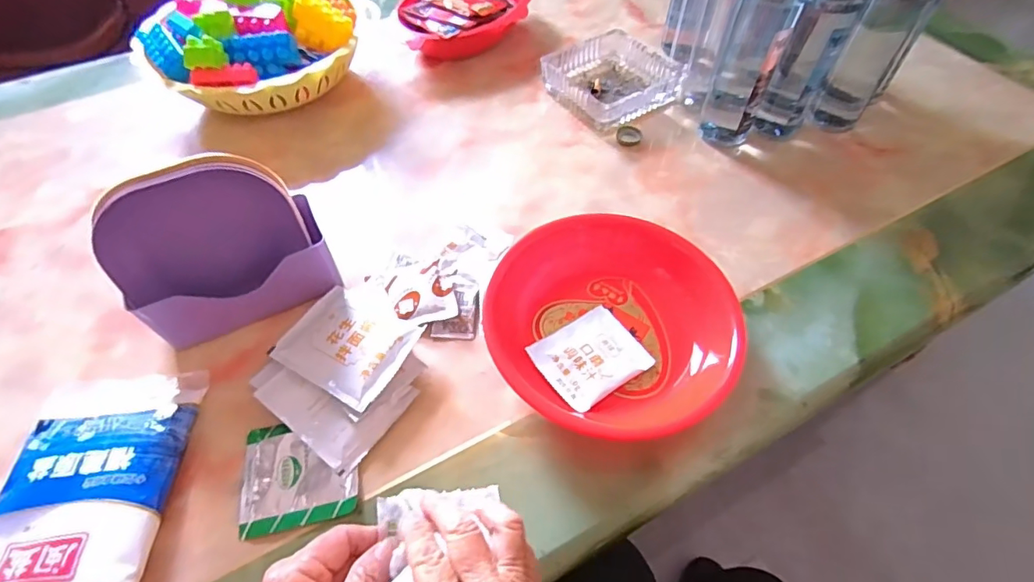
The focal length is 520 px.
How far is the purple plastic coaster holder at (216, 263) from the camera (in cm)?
39.7
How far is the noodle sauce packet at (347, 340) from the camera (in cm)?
40.8
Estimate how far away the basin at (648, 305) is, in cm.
39.9
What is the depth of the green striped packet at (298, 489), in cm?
35.9
